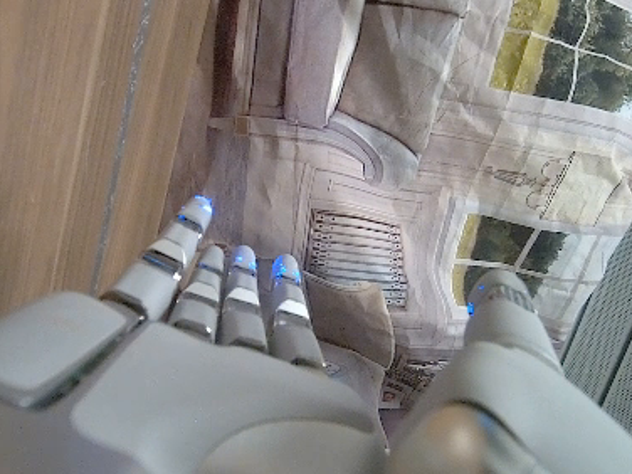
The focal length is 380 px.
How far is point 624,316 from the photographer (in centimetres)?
142.8

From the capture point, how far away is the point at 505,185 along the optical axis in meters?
0.675

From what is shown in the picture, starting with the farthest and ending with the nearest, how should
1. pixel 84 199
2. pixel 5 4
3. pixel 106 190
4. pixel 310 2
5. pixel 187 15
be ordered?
pixel 310 2 → pixel 187 15 → pixel 106 190 → pixel 84 199 → pixel 5 4

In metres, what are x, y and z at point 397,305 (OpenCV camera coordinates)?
(0.135, 0.108, 0.649)

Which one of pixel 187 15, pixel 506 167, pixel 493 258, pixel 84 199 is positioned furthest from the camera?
pixel 493 258

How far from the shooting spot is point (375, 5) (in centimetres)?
60.2

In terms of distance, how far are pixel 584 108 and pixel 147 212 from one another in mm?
678

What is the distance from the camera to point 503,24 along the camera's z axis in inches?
23.49

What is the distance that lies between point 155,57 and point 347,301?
0.428 metres

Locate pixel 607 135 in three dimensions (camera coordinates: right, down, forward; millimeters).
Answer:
(458, -147, 647)

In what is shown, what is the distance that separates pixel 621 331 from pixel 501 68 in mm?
1273

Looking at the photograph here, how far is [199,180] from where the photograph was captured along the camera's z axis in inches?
23.49

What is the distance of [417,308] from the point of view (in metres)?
0.660

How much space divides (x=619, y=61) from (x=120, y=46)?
73.0 cm

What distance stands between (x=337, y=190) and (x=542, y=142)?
1.096 feet

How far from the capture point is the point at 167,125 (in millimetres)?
506

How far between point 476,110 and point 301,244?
33.7 cm

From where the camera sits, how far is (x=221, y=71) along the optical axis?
1.905 feet

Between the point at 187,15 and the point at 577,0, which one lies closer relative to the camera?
the point at 187,15

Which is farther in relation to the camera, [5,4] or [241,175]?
[241,175]

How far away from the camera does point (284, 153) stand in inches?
22.73

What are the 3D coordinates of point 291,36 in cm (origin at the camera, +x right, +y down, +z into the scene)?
(-3.9, -27.1, 56.7)

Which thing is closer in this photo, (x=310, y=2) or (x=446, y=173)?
(x=310, y=2)
